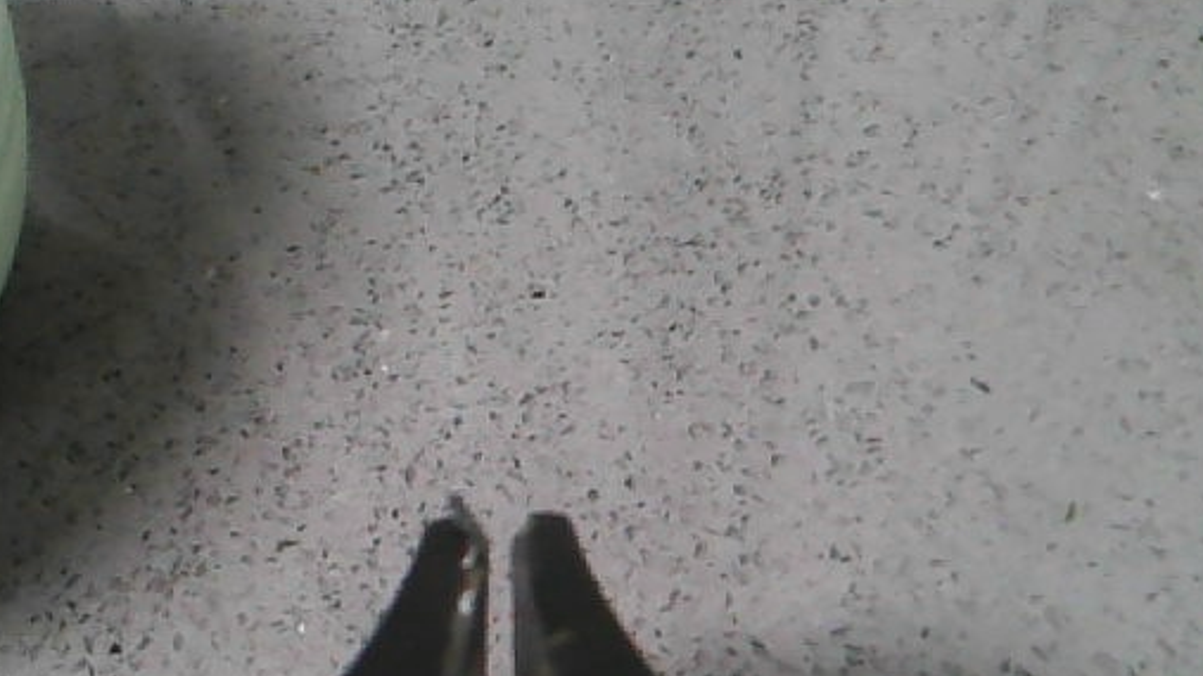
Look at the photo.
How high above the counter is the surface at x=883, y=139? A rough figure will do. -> Its height is 0 cm.
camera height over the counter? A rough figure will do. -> The camera is at 20 cm.
